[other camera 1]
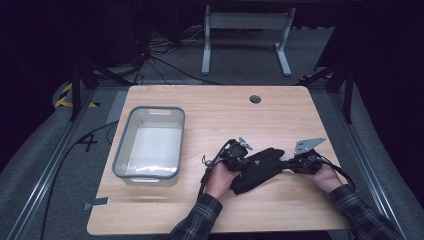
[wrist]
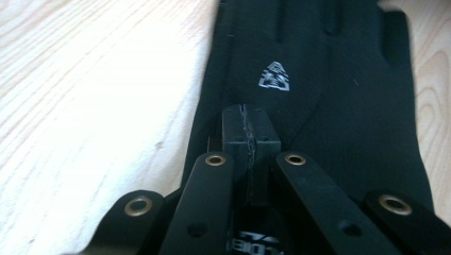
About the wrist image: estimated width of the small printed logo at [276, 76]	1.4 centimeters
